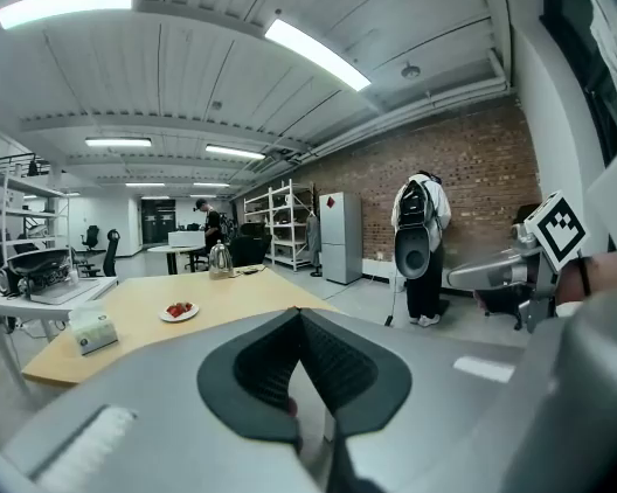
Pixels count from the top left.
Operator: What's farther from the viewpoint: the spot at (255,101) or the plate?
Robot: The spot at (255,101)
